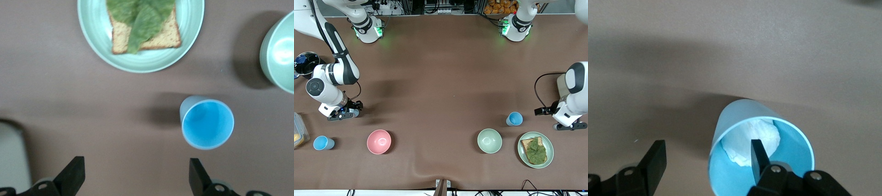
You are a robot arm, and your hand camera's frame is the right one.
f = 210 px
Operator check: the blue cup at pixel column 792, row 151 left or right of TCP? Tell me briefly.
Answer: Right, as far as I can tell.
How far forward must the end effector still travel before its fingertips come level with the blue cup at pixel column 792, row 151? Tell me briefly.
Answer: Roughly 0.2 in ahead of the tips.
